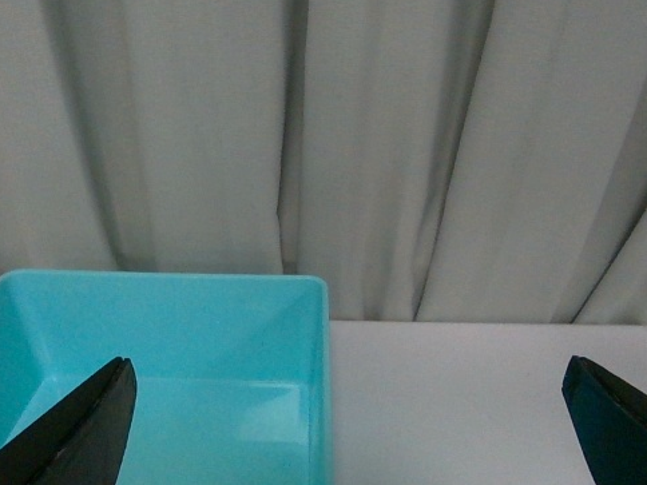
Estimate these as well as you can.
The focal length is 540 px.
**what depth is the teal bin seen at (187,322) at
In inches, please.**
16.0 inches

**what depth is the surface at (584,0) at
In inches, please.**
13.4 inches

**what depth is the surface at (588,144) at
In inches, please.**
15.7 inches

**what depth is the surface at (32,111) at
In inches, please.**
14.5 inches

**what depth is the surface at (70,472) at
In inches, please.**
2.9 inches

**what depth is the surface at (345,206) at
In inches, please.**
16.9 inches

